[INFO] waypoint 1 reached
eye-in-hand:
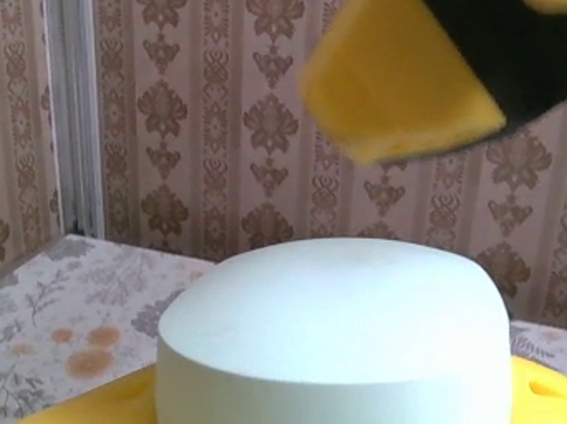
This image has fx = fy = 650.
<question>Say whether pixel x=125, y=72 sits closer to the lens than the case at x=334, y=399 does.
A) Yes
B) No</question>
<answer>B</answer>
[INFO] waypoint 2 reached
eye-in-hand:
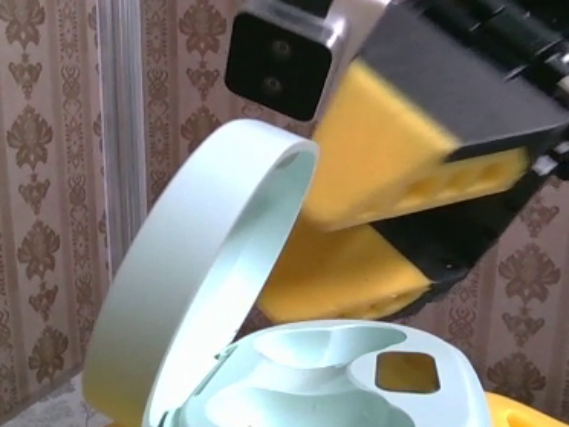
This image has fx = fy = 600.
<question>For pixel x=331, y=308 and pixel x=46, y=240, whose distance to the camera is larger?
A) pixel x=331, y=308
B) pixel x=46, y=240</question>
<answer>B</answer>
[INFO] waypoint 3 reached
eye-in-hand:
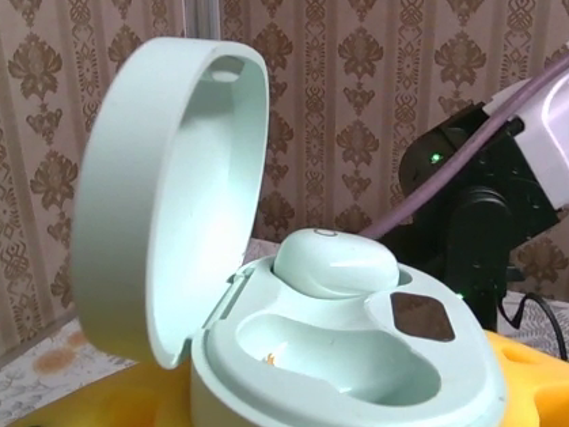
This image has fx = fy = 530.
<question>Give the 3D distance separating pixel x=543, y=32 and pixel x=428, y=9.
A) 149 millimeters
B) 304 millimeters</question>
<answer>A</answer>
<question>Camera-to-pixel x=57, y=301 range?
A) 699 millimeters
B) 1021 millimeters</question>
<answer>A</answer>
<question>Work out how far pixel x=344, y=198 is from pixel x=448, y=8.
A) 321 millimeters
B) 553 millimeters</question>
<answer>A</answer>
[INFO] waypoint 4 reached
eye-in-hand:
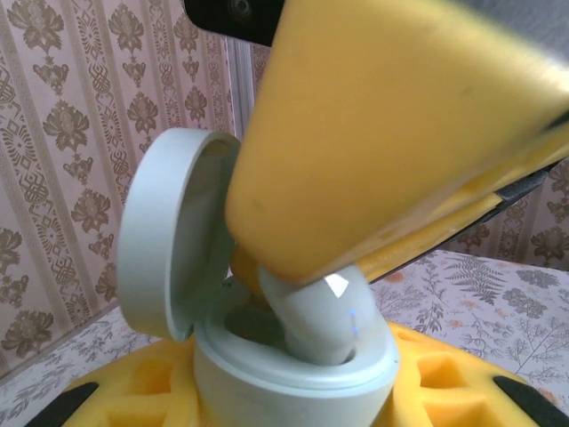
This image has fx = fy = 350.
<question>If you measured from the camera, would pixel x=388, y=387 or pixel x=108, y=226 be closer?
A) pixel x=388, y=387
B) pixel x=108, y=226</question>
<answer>A</answer>
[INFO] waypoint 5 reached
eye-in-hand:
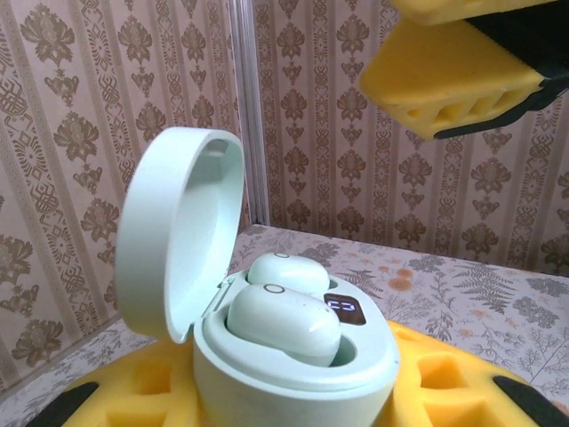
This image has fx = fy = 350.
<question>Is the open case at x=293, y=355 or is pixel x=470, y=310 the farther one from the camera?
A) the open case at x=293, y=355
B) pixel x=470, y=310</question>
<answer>B</answer>
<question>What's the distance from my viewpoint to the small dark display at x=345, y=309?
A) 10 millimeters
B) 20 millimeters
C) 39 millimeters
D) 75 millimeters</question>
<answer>D</answer>
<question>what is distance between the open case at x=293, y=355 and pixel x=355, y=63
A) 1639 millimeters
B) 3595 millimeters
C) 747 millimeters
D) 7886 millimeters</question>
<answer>C</answer>
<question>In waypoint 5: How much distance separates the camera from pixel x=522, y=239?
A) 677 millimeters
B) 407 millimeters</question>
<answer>A</answer>
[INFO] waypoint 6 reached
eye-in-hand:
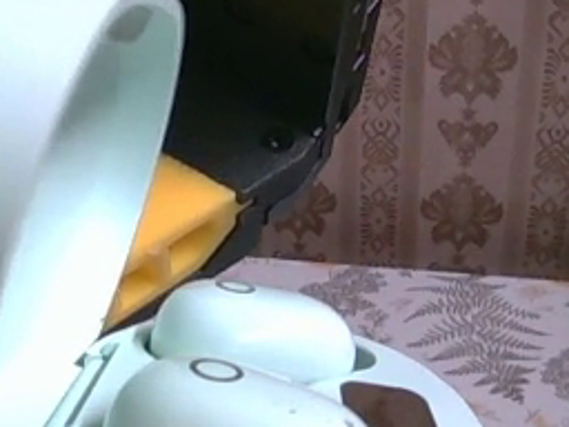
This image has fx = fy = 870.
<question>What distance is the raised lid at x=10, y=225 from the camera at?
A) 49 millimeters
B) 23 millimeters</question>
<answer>A</answer>
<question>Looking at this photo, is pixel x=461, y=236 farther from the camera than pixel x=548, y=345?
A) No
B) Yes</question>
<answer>B</answer>
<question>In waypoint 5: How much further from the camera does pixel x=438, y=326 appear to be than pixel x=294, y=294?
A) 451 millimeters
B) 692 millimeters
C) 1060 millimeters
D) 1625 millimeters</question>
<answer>A</answer>
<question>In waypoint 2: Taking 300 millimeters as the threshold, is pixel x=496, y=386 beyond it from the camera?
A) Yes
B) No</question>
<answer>A</answer>
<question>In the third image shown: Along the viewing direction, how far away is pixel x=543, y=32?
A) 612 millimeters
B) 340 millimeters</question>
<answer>A</answer>
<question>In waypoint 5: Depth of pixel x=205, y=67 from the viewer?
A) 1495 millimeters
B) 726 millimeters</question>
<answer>B</answer>
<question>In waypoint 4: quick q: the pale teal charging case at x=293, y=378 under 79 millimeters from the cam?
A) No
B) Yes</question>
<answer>B</answer>
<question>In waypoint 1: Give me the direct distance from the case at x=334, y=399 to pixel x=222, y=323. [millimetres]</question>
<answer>17 millimeters</answer>
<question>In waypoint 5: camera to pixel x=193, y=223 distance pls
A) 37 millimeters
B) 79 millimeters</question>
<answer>B</answer>
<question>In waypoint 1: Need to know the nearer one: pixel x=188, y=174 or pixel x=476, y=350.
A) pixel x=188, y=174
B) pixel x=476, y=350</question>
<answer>B</answer>
